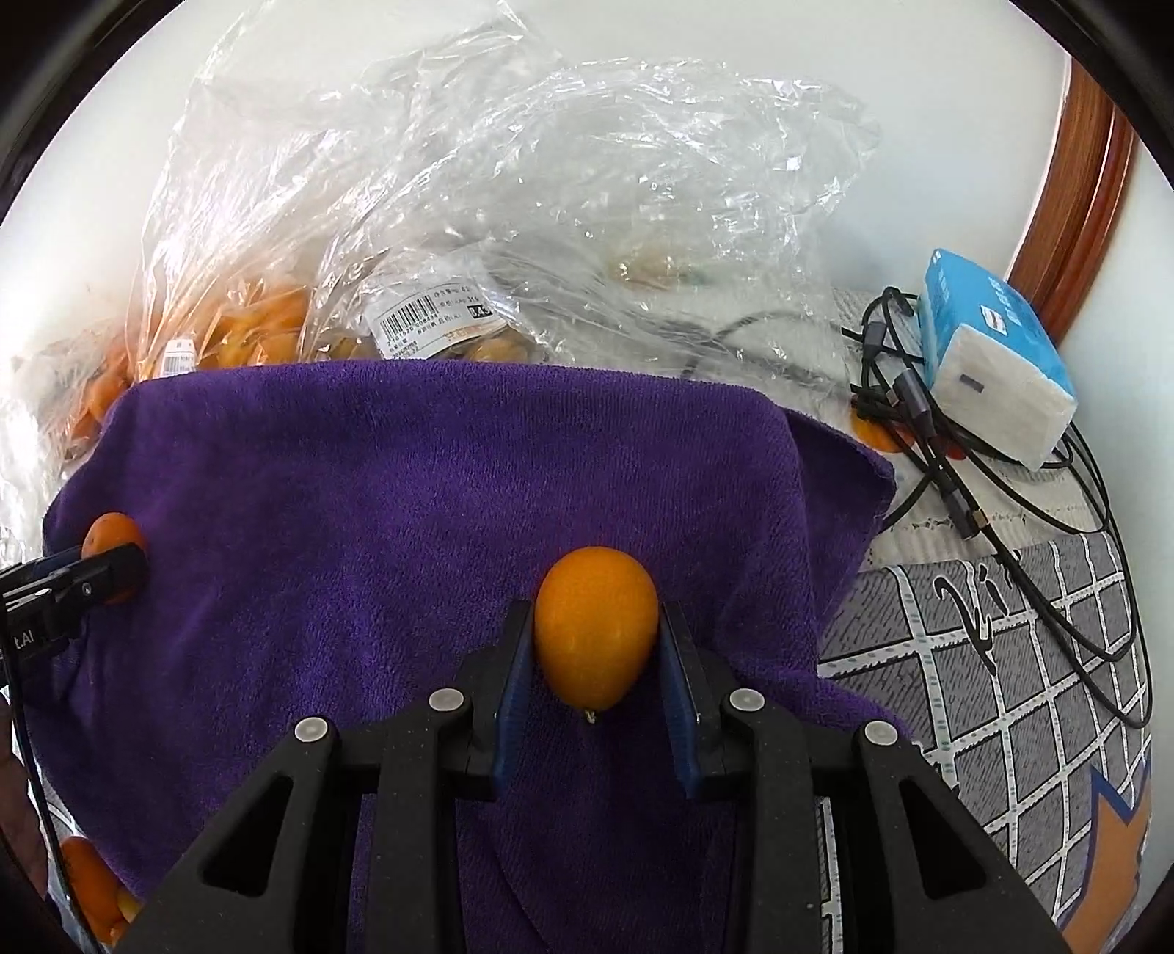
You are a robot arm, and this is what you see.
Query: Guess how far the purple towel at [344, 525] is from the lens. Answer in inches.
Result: 5.6
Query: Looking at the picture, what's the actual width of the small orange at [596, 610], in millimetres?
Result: 30
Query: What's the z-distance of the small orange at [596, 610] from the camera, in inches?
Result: 4.0
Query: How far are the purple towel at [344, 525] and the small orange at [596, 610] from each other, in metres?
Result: 0.100
